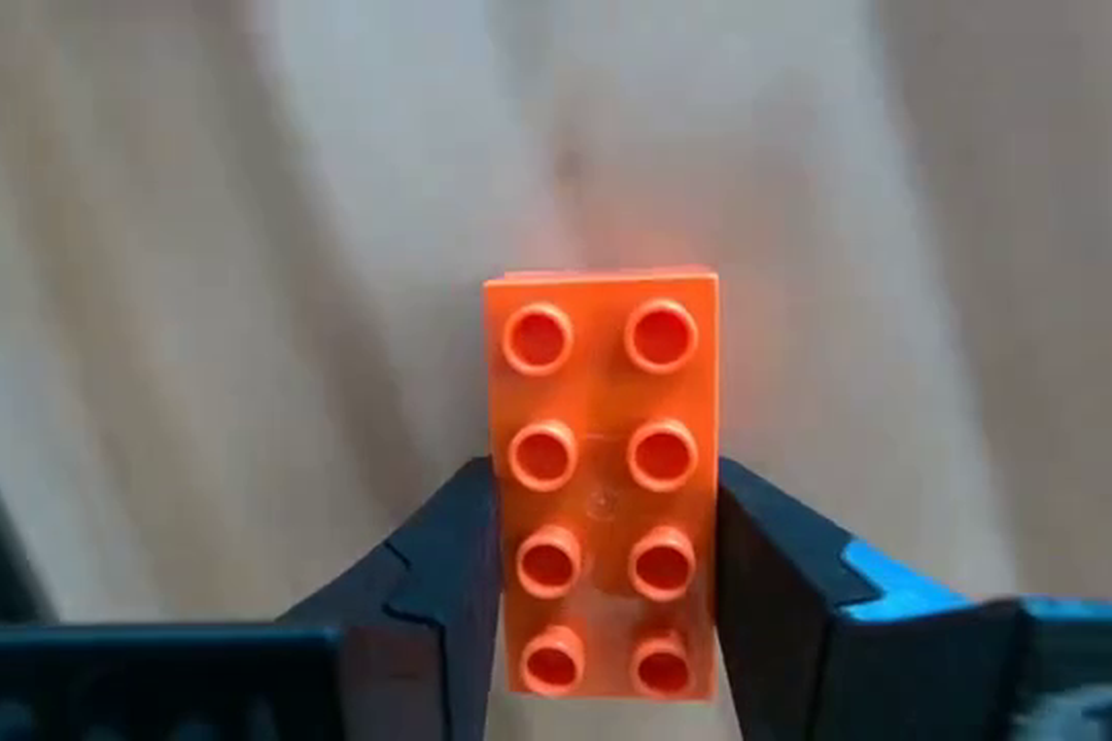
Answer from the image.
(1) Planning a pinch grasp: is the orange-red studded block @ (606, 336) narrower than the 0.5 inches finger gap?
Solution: no
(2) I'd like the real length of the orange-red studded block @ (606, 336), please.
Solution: Approximately 2.4 inches.
